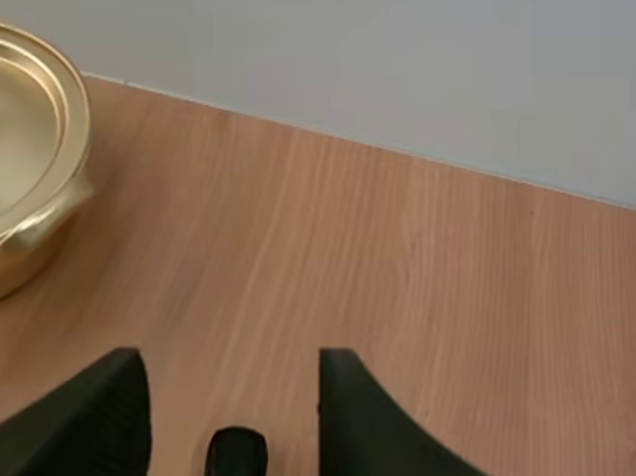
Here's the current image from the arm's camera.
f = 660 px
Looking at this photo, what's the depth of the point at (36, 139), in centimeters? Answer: around 32.0cm
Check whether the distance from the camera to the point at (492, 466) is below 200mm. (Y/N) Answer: N
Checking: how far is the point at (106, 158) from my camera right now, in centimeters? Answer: around 41.0cm
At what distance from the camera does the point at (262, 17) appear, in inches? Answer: around 15.0in
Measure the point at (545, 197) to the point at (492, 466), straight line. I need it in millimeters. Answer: around 185mm
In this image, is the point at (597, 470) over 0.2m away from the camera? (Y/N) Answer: Y
